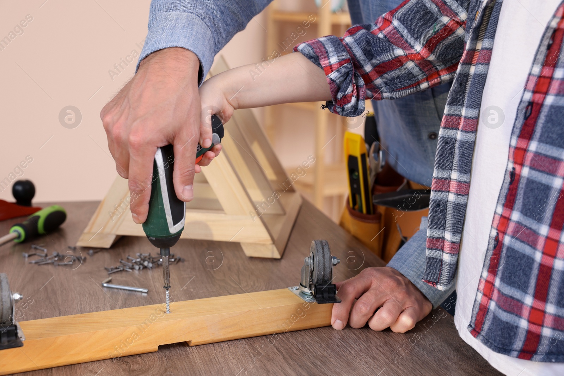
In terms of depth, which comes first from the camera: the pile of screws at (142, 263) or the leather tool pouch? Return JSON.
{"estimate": "pile of screws"}

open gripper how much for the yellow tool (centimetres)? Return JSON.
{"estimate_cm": 3}

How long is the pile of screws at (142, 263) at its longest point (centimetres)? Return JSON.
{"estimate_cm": 12}

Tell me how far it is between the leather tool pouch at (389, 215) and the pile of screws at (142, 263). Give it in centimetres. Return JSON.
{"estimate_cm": 42}

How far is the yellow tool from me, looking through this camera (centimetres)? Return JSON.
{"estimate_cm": 105}

